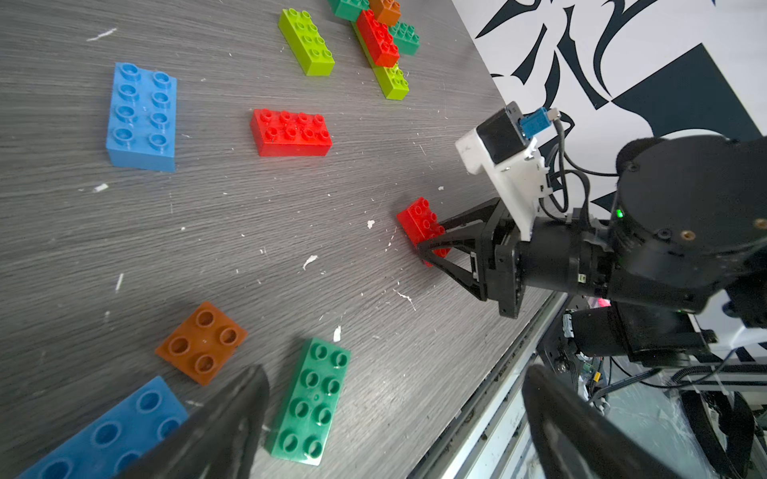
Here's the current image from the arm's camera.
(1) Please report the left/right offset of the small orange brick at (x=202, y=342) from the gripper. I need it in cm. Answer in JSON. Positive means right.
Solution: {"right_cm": -10.6}
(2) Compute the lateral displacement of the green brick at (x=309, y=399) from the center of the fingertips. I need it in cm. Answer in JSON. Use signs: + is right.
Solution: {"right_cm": -5.2}
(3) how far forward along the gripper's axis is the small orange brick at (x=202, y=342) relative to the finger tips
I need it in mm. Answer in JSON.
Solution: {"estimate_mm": 46}
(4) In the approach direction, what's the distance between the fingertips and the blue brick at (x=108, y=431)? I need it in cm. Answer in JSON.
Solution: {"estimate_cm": 0.7}
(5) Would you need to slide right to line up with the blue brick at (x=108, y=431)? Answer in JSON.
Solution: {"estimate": false}
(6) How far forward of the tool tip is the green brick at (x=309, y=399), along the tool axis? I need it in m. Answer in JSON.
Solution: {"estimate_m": 0.045}
